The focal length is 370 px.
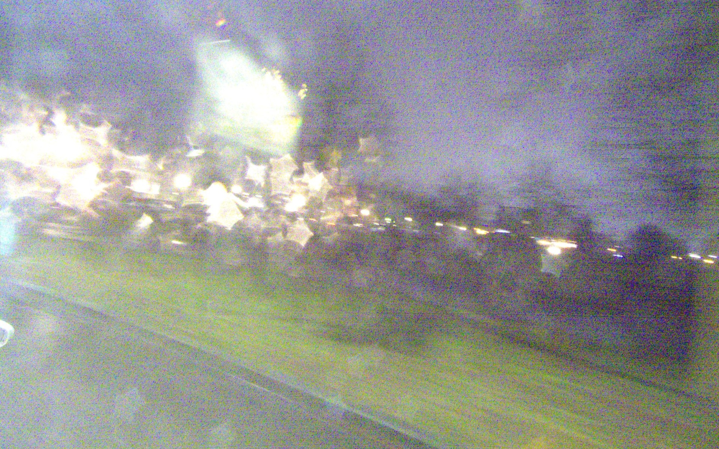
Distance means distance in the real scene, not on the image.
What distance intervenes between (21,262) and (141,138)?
26.6 feet

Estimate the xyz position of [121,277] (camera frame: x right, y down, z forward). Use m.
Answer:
(-4.25, 0.74, 6.55)

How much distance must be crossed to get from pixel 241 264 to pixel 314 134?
5340mm

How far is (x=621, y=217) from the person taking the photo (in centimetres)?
1188

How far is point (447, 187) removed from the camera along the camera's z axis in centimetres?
4247

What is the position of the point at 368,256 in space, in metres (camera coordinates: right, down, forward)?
(0.29, 0.85, 15.17)

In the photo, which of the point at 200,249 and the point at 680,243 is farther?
the point at 200,249

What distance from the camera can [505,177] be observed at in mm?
36560

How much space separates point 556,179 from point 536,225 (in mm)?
4420

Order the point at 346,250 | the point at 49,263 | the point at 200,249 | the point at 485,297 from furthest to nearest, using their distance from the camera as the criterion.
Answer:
the point at 346,250 > the point at 200,249 > the point at 485,297 > the point at 49,263

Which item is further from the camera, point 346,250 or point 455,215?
point 455,215

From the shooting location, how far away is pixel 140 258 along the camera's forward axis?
8867 mm

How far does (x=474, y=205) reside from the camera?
144ft

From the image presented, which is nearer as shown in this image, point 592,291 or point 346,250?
point 592,291

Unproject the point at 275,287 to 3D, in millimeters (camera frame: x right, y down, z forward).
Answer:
(-1739, 1035, 7454)

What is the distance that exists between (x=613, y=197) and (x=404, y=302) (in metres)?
6.98

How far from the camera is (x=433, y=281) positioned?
34.3 ft

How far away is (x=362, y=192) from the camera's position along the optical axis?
59.3 ft

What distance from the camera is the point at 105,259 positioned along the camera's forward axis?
28.2 feet

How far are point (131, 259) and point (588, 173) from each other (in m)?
12.6

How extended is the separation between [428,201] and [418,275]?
37.1 metres

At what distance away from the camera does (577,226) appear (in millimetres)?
37948

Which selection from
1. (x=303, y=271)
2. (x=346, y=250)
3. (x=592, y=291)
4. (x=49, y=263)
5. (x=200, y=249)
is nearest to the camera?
(x=49, y=263)
